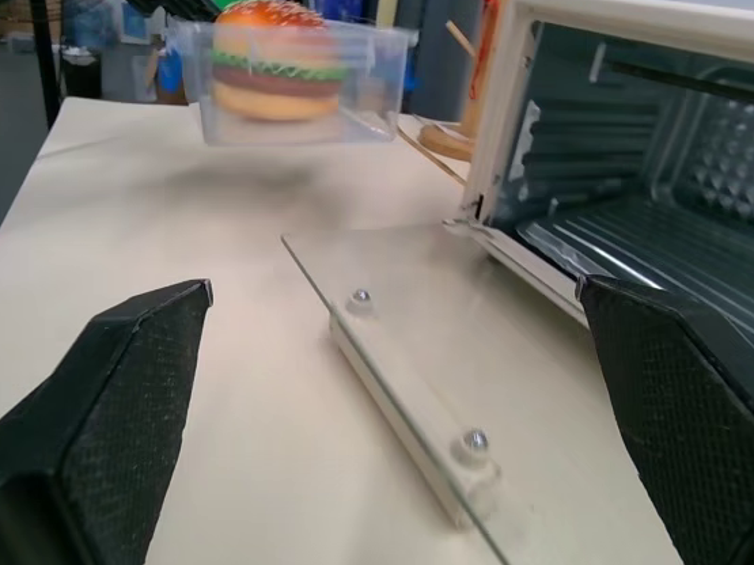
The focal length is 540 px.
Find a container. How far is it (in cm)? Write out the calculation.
Position in the image: (314, 87)
Opposite edges: (187, 84), (403, 82)
Apparent size = sqrt((403 - 187)^2 + (84 - 82)^2) = 216 px
Physical size ≈ 15.2 cm
Distance = focal length * physical size / apparent size = 540 * 15.2 / 216 = 38.0 cm
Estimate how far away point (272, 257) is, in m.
0.370
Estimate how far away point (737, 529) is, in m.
0.061
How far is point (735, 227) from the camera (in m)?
0.425
